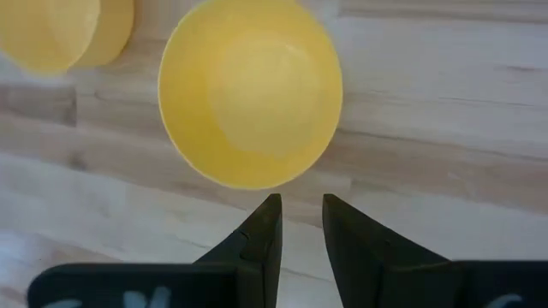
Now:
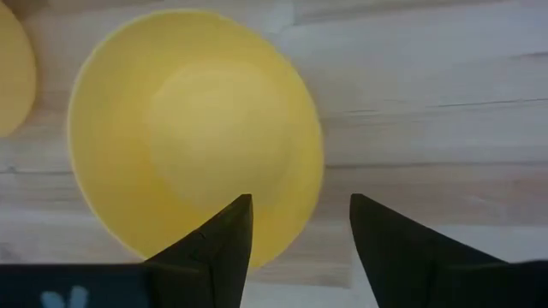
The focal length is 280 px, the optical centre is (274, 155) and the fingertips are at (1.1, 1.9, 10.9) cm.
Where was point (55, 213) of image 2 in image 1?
[124, 135]
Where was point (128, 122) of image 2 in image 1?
[202, 69]
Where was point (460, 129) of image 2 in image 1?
[453, 118]
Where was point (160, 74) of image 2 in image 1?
[233, 38]
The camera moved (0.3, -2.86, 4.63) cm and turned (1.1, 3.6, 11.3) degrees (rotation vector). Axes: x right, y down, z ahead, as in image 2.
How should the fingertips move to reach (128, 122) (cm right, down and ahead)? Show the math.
Same point in image 1: (202, 69)
Lens distortion: small
Corrected for the turn = (202, 69) rotated by (-1.1, -3.6, -11.3) degrees = (168, 91)
Parallax in x = 168 − 128 = 40 px
Pixels from centre = 168 − 274 = -106 px
Depth = (focal length × move right − pixels from centre × move ahead) ÷ parallax = (280 × 0.3 − (-106) × 4.63) ÷ 40 = (84 − (-490.78)) ÷ 40 = 574.78 ÷ 40 = 14.4 cm
Right of the camera = (x − centre x) × depth ÷ focal length = (128 − 274) × 14.4 ÷ 280 = -7.5 cm
Down from the camera = (y − centre y) × depth ÷ focal length = (122 − 155) × 14.4 ÷ 280 = -1.7 cm
Offset = (right, down, depth) − fingertips = (-7.5, -1.7, 14.4) − (1.1, 1.9, 10.9) = (-8.6, -3.6, 3.5) cm
Between the fingers? no
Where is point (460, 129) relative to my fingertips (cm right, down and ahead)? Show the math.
Same point in image 1: (453, 118)
Lens distortion: small
Corrected for the turn = (453, 118) rotated by (-1.1, -3.6, -11.3) degrees = (419, 93)
Parallax in x = 419 − 460 = -41 px
Pixels from centre = 419 − 274 = 145 px
Depth = (focal length × move right − pixels from centre × move ahead) ÷ parallax = (280 × 0.3 − 145 × 4.63) ÷ (-41) = (84 − 671.35) ÷ (-41) = -587.35 ÷ (-41) = 14.3 cm
Right of the camera = (x − centre x) × depth ÷ focal length = (460 − 274) × 14.3 ÷ 280 = 9.5 cm
Down from the camera = (y − centre y) × depth ÷ focal length = (129 − 155) × 14.3 ÷ 280 = -1.3 cm
Offset = (right, down, depth) − fingertips = (9.5, -1.3, 14.3) − (1.1, 1.9, 10.9) = (8.4, -3.2, 3.4) cm
Between the fingers? no
